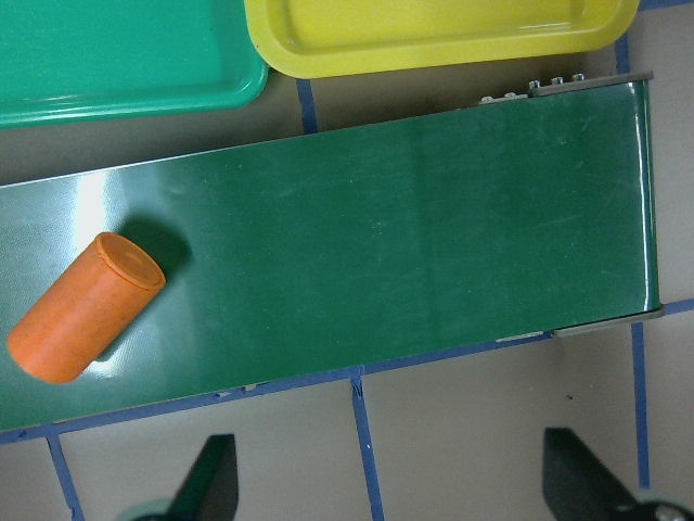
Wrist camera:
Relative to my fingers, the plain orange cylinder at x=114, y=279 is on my left.
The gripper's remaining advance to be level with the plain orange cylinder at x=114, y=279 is 5 inches.
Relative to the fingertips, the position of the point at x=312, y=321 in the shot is higher.
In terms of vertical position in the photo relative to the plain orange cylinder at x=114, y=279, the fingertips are further down.
